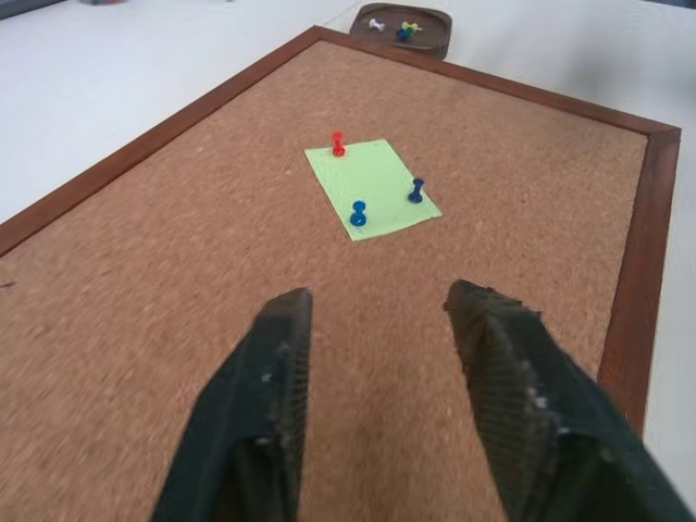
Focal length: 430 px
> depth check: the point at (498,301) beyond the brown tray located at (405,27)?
no
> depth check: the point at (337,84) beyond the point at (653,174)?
yes
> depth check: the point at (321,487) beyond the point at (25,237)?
no
